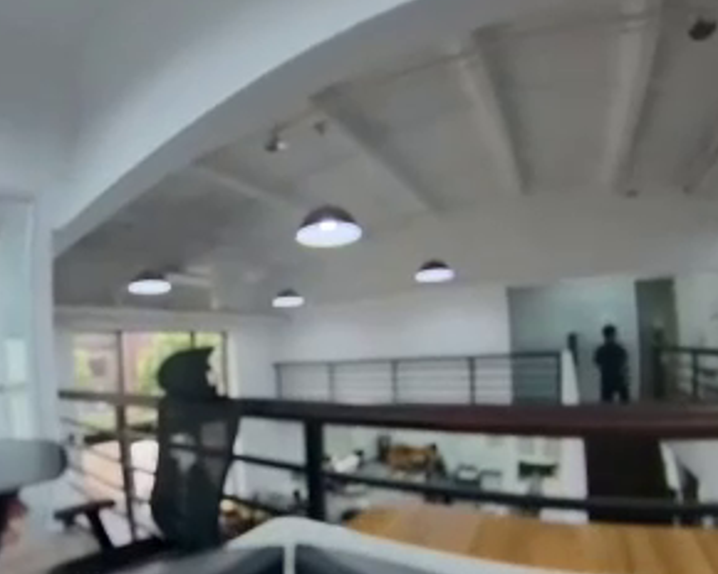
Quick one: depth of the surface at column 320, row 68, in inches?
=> 51.9 inches
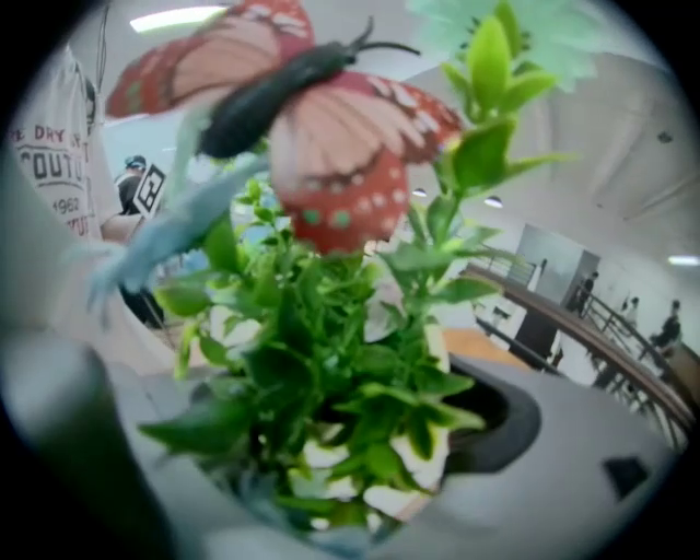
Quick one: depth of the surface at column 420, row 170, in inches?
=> 223.2 inches
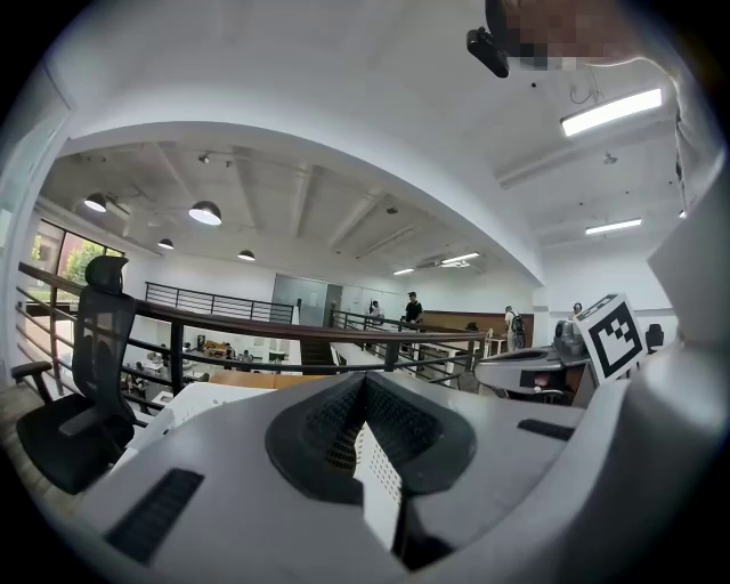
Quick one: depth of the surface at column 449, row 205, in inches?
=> 57.6 inches
